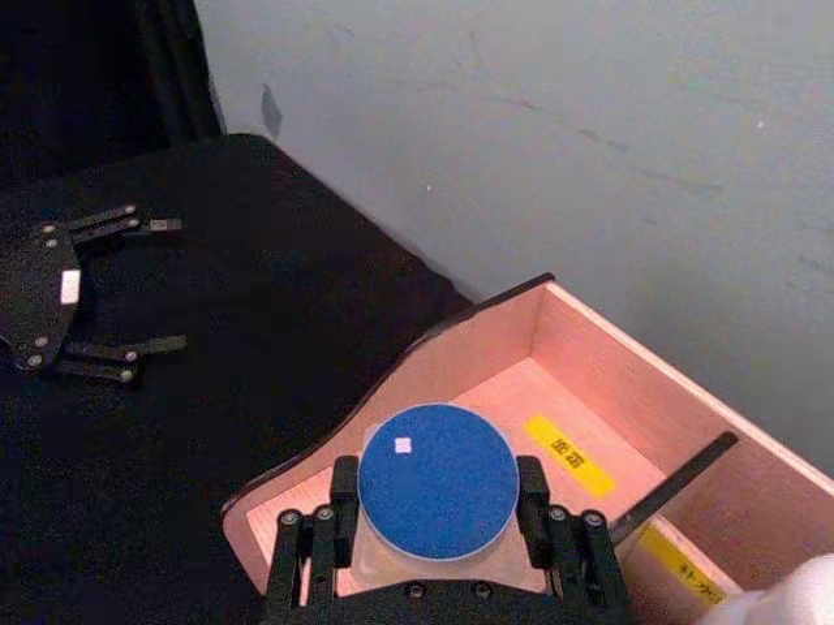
Input: I'm about to grab the smooth blue lid. How wide is it? Give it in mm.
Output: 46 millimetres
